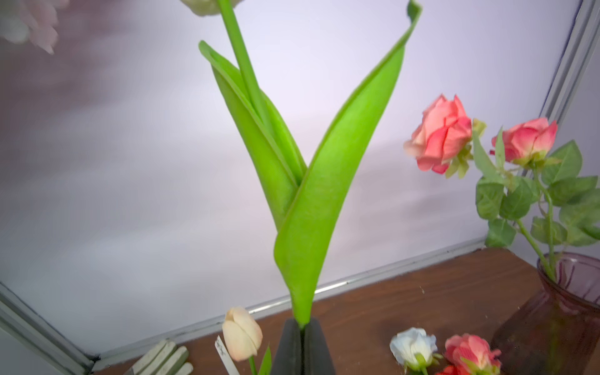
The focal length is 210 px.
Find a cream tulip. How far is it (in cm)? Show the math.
Location: (242, 333)
Edge pixels: (224, 338), (259, 327)
Span in pixels = sqrt((259 - 224)**2 + (338 - 327)**2) = 37 px
Real span ~ 3.2 cm
Depth = focal length * real span / span in pixels = 210 * 3.2 / 37 = 18.2 cm
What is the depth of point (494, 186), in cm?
23.9
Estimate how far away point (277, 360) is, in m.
0.066
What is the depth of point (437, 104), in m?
0.233
